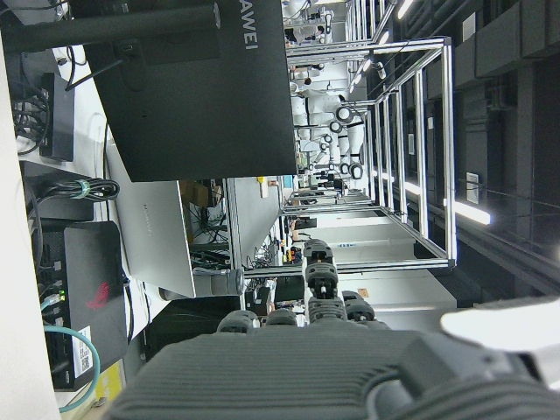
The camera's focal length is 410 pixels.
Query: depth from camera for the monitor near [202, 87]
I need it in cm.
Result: 64.1 centimeters
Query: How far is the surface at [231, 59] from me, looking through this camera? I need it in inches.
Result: 24.0 inches
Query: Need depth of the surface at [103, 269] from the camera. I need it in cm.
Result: 73.5 centimeters
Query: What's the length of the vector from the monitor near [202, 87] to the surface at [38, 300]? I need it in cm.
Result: 39.2 centimeters
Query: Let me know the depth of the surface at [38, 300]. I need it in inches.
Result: 22.0 inches
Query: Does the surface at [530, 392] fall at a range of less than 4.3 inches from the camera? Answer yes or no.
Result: yes
